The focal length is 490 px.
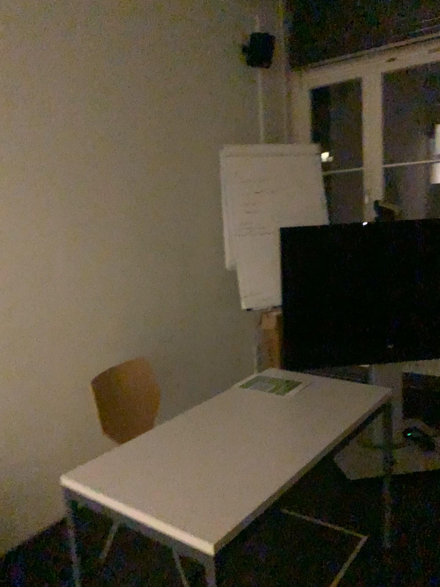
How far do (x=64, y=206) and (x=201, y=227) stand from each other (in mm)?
1150

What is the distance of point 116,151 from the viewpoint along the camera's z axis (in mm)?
2713

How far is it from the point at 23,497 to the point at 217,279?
1.86 meters

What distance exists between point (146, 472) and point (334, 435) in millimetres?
620

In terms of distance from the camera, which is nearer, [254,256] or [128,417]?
[128,417]

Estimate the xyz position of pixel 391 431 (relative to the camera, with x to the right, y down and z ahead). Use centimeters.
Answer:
(106, 89, 302)

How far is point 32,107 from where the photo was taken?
227 cm

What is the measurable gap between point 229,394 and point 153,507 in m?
0.85

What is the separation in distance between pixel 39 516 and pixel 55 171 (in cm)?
167

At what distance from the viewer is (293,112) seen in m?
4.27

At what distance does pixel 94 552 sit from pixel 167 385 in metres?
1.14

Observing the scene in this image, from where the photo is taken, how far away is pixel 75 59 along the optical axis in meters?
2.46

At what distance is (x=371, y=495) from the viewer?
8.23 ft

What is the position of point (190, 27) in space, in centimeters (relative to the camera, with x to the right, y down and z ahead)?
(-19, -169, 319)

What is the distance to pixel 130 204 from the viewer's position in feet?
9.25

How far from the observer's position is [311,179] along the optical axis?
3.36 metres

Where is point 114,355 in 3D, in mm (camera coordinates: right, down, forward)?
(-587, 384, 2760)

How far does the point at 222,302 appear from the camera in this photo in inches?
142

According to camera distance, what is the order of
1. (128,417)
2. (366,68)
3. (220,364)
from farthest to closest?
(366,68)
(220,364)
(128,417)

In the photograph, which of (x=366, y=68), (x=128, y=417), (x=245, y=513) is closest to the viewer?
(x=245, y=513)

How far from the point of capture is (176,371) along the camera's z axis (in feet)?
10.6

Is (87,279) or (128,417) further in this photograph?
(87,279)

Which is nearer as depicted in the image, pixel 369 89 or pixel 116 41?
pixel 116 41
